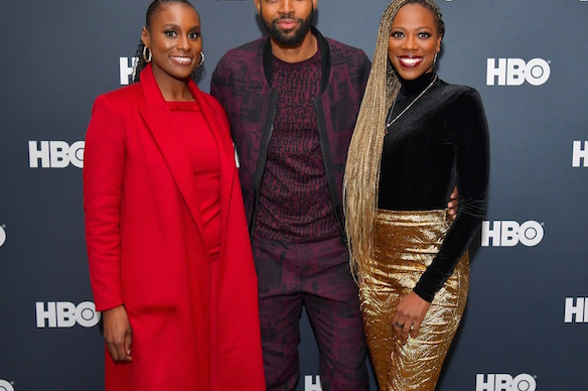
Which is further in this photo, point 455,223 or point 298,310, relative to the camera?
point 298,310

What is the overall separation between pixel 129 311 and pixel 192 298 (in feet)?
0.62

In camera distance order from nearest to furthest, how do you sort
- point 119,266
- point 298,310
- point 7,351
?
point 119,266, point 298,310, point 7,351

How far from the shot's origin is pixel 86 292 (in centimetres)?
238

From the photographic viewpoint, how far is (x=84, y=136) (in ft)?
7.46

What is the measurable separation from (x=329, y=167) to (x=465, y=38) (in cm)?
91

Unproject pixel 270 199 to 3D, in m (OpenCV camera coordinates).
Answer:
(-0.08, 0.01, 1.85)

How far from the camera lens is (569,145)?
7.62 feet

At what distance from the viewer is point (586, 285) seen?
2424 mm

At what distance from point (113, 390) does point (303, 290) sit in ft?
2.23

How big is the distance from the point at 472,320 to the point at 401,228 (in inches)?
38.8

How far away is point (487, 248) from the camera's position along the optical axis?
7.90 feet

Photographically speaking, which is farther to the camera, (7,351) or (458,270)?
(7,351)

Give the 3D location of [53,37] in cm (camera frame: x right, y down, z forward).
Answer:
(-96, -63, 221)

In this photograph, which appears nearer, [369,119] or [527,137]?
[369,119]

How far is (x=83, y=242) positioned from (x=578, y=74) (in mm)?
2189

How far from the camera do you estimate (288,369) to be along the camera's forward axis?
202 centimetres

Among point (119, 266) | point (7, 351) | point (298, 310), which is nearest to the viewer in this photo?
point (119, 266)

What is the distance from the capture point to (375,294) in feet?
5.86

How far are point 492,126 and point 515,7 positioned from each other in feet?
1.60

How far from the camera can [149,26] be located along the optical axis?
1.68 meters

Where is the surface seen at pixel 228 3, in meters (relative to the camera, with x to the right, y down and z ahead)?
(-0.27, -0.77, 2.21)

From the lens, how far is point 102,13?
7.19 ft
